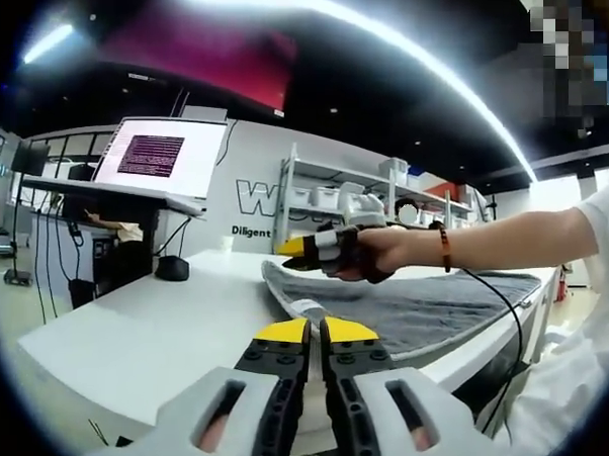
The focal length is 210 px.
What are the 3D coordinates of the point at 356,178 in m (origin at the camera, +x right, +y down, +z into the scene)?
(0.736, -0.702, 2.917)

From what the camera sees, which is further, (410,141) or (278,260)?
(410,141)

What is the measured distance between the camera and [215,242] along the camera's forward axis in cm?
261.6

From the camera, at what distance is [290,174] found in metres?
2.39

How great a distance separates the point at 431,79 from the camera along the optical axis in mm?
1760

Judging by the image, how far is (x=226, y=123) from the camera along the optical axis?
0.47m

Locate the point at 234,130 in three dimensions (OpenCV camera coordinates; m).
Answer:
(-1.024, -1.390, 2.745)

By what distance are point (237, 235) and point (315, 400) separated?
2.82 m

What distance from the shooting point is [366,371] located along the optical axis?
0.06 m

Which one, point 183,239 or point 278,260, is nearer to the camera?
point 278,260

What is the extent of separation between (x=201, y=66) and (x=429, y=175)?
470.1 centimetres

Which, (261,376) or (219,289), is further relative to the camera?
(219,289)

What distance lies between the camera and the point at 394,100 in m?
2.31

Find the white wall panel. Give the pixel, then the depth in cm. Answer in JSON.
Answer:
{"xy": [250, 199], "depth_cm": 284.8}

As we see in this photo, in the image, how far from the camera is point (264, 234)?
2.91 meters

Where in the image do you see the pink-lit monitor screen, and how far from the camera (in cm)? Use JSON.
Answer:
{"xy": [154, 156], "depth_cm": 38.8}

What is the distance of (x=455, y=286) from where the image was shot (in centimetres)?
37.8

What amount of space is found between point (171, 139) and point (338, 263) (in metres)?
0.47

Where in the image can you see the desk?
(137, 326)

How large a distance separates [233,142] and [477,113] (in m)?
3.65
